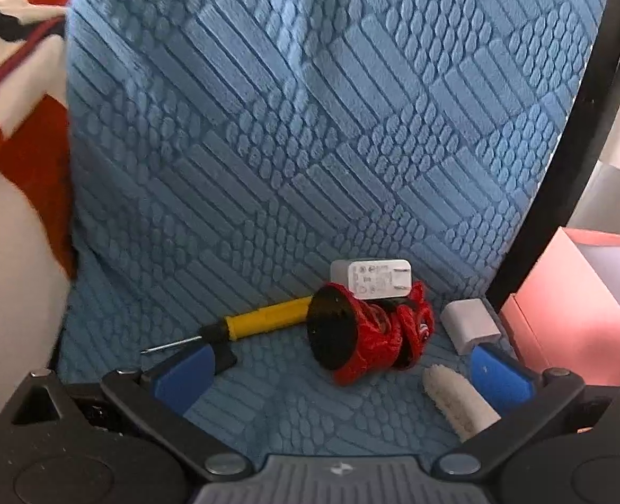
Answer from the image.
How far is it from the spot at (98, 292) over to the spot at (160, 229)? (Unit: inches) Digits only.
2.8
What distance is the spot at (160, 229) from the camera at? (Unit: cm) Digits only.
24.5
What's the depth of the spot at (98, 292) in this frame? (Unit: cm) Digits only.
25.4
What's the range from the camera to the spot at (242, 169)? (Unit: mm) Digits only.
236
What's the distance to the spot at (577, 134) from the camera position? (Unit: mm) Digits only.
250
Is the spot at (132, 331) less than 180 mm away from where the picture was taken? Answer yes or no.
No.
